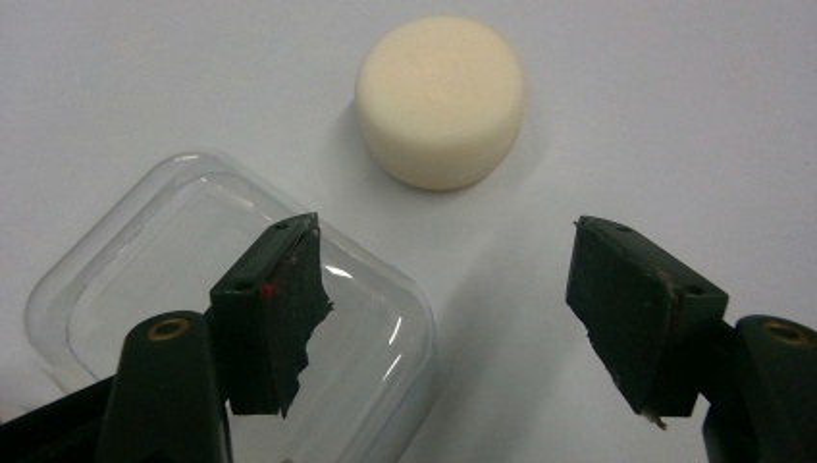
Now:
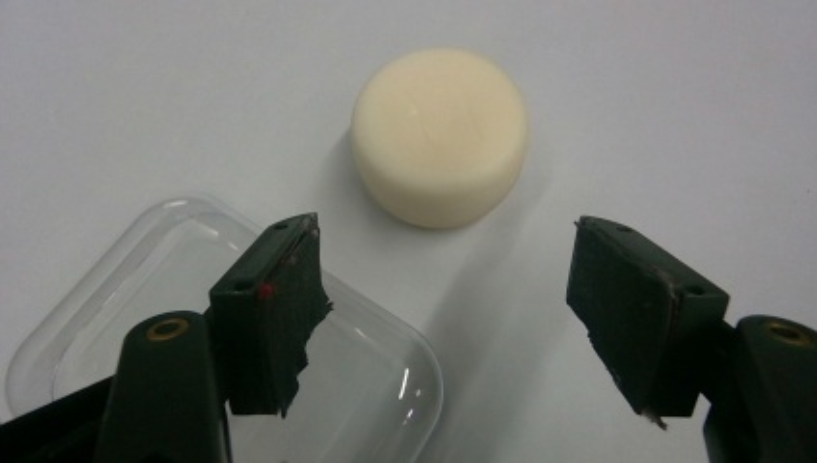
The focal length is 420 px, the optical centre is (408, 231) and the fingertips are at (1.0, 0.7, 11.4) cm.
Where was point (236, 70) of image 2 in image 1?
[249, 42]
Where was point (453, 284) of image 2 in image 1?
[452, 246]
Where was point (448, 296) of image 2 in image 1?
[446, 255]
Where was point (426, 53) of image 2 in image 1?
[429, 19]
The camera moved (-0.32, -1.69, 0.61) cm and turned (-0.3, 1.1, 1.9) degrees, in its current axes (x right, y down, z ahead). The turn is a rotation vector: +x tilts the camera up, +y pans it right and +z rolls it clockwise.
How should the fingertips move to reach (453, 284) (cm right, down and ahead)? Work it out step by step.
Same point in image 1: (452, 246)
Lens distortion: small
With the camera's turn undone = (452, 246) rotated by (0.3, -1.1, -1.9) degrees = (444, 242)
Disparity in y = 242 − 284 = -42 px
Pixels from centre = 242 − 231 = 11 px
Depth = (focal length × move down − pixels from centre × move ahead) / disparity = (420 × (-1.69) − 11 × 0.61) / (-42) = (-709.8 − 6.71) / (-42) = -716.51 / (-42) = 17.1 cm
Right of the camera = (x − centre x) × depth / focal length = (453 − 408) × 17.1 / 420 = 1.8 cm
Down from the camera = (y − centre y) × depth / focal length = (284 − 231) × 17.1 / 420 = 2.2 cm
Offset = (right, down, depth) − fingertips = (1.8, 2.2, 17.1) − (1.0, 0.7, 11.4) = (0.8, 1.5, 5.7) cm
Would closing now pinch that exact spot? no
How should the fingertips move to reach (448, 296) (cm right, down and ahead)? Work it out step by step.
Same point in image 1: (446, 255)
Lens distortion: small
With the camera's turn undone = (446, 255) rotated by (0.3, -1.1, -1.9) degrees = (439, 252)
Disparity in y = 252 − 296 = -44 px
Pixels from centre = 252 − 231 = 21 px
Depth = (focal length × move down − pixels from centre × move ahead) / disparity = (420 × (-1.69) − 21 × 0.61) / (-44) = (-709.8 − 12.81) / (-44) = -722.61 / (-44) = 16.4 cm
Right of the camera = (x − centre x) × depth / focal length = (448 − 408) × 16.4 / 420 = 1.6 cm
Down from the camera = (y − centre y) × depth / focal length = (296 − 231) × 16.4 / 420 = 2.5 cm
Offset = (right, down, depth) − fingertips = (1.6, 2.5, 16.4) − (1.0, 0.7, 11.4) = (0.6, 1.8, 5.0) cm
Would closing now pinch that exact spot? no
